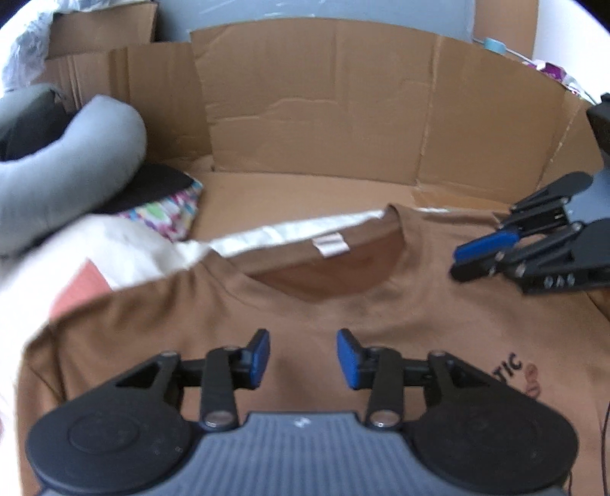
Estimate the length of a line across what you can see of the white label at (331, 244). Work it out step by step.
True size ≈ 2.6 cm
Endpoints: (317, 249), (345, 241)
Size in pixels = √((345 - 317)² + (249 - 241)²) = 29 px
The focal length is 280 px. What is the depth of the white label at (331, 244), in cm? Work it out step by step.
Distance from the camera = focal length × true size / size in pixels = 280 × 2.6 / 29 = 25.1 cm
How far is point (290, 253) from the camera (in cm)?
23.9
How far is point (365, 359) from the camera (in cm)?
10.1
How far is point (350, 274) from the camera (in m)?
0.226
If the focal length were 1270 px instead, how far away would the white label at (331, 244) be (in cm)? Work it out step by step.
Distance from the camera = focal length × true size / size in pixels = 1270 × 2.6 / 29 = 113.9 cm
